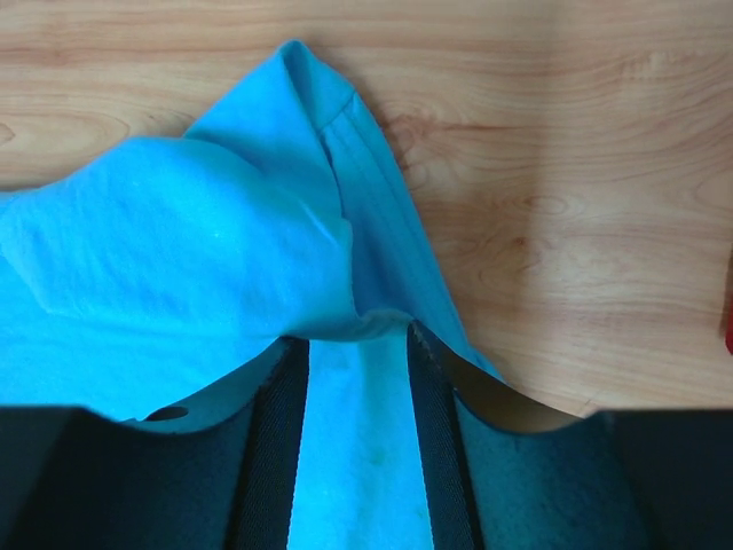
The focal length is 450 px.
[request] Is the shirt located at (x=173, y=229) on the gripper's right or left side?
[reply] left
[request] What is the projected distance from the fingertips to the shirt located at (x=173, y=229) along the approach direction (cm)?
[reply] 3.6 centimeters
